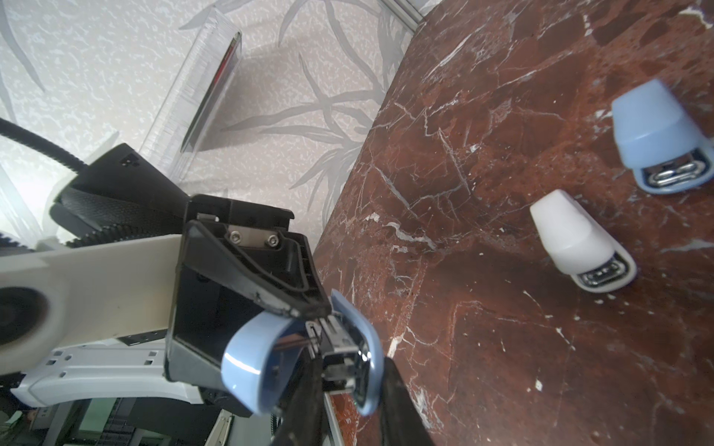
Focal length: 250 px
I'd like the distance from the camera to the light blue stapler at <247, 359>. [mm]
79 mm
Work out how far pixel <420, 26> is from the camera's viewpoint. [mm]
601 mm
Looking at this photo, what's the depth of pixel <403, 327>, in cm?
27.1 cm
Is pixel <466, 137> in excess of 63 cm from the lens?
no
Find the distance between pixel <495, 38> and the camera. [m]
0.331 m
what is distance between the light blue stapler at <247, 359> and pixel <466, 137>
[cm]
31.8 cm
